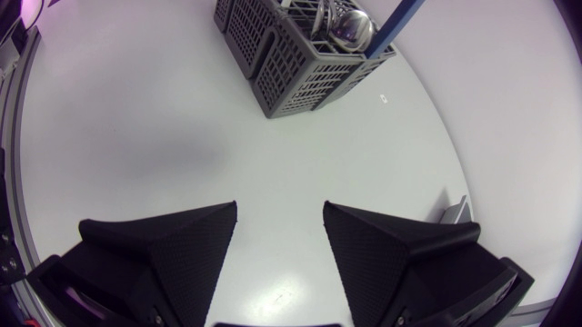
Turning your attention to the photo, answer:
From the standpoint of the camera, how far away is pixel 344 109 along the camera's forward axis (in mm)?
305

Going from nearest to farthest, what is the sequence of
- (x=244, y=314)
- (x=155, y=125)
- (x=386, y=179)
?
(x=244, y=314)
(x=155, y=125)
(x=386, y=179)

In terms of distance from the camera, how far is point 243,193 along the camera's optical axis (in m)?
0.209

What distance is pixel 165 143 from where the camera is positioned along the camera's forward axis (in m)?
0.193

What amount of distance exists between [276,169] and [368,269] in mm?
175

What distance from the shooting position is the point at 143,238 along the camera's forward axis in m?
0.045

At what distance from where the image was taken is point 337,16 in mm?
142

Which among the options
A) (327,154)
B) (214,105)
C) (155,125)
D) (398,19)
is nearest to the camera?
(398,19)

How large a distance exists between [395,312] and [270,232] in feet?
0.568

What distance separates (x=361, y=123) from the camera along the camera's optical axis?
31.0 centimetres

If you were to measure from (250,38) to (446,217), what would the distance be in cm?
47.8

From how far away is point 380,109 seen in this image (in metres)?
0.346

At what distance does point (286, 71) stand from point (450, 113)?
563 mm

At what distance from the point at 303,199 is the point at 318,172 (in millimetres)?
41

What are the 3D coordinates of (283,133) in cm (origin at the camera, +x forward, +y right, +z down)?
(25.0, 0.1, -2.3)

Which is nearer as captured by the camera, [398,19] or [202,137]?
[398,19]

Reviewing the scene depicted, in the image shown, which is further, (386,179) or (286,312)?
(386,179)

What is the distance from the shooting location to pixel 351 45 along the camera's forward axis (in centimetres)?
15.2

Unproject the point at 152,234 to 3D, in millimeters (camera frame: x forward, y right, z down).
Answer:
(49, -39, 24)

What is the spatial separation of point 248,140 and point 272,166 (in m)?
0.040

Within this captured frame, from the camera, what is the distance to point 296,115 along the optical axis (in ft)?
0.873

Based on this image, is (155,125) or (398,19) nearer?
(398,19)

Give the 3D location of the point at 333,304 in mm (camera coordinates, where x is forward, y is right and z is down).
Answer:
(201, 63, 188)
